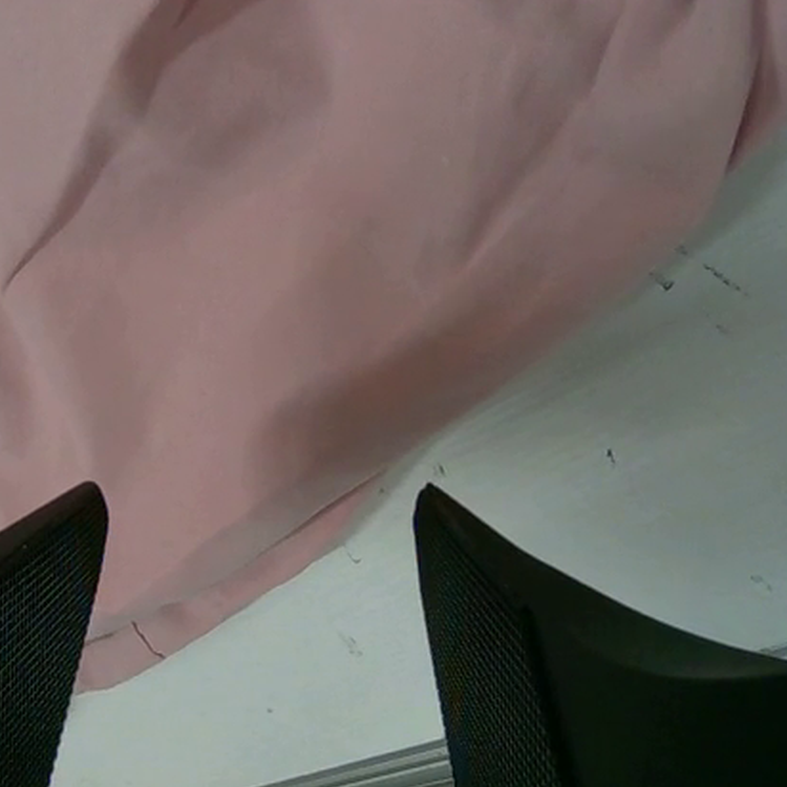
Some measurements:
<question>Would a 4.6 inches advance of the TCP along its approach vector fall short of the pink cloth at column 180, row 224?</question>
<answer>Nope</answer>
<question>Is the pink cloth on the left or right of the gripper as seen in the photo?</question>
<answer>I'd say left.</answer>
